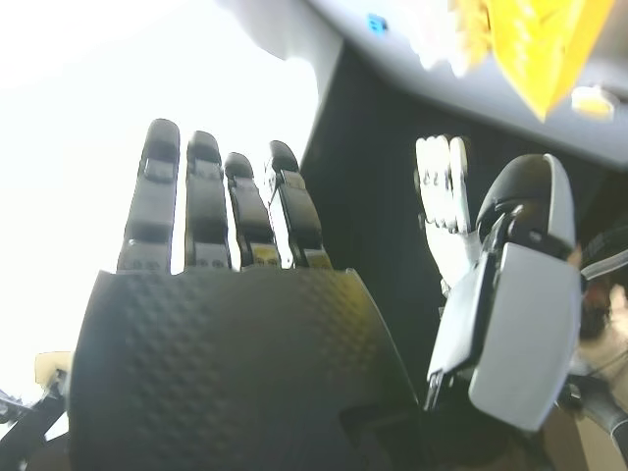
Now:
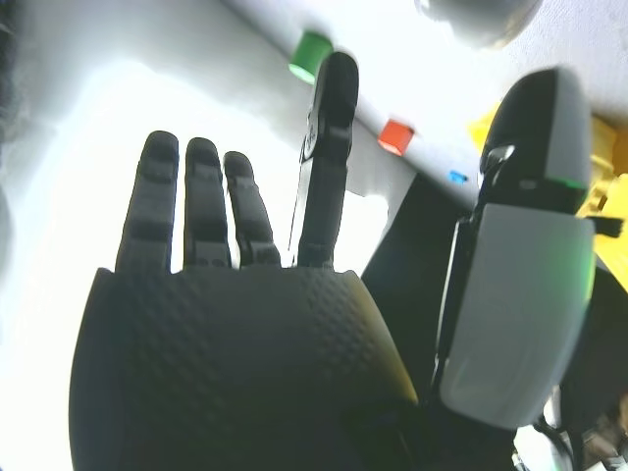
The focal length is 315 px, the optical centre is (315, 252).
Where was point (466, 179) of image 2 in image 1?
[387, 27]
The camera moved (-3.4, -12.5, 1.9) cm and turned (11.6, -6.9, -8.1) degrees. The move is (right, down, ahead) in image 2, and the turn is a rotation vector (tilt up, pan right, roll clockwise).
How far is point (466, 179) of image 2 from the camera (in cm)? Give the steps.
Match in image 1: (387, 27)
Lens distortion: too large to triangulate
Depth by eye ≈ 53.6 cm
